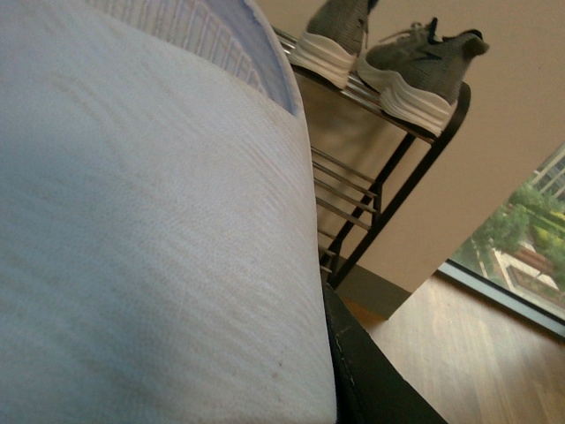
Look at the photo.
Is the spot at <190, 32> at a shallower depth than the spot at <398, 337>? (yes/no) Yes.
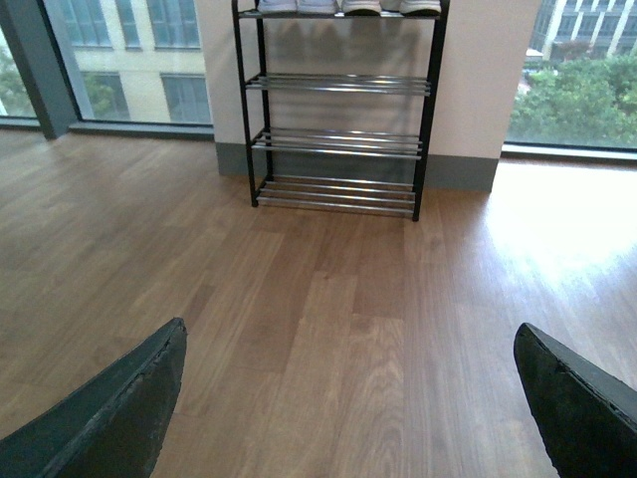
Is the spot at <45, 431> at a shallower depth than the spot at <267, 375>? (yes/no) Yes.
